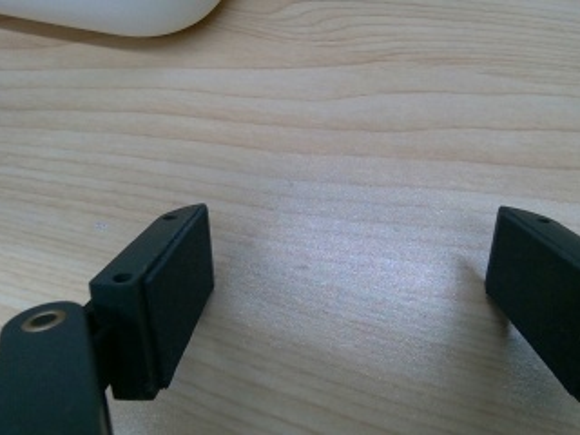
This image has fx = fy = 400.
Need the farther of point (241,75) and point (452,254) from the camera.
(A) point (241,75)
(B) point (452,254)
Answer: (A)
Do you think point (408,350) or point (452,77) is closer to the camera?
(A) point (452,77)
(B) point (408,350)
Answer: (B)
I need to know: is point (327,185) nearer the camera than point (473,368) is?
(A) No
(B) Yes
Answer: (A)
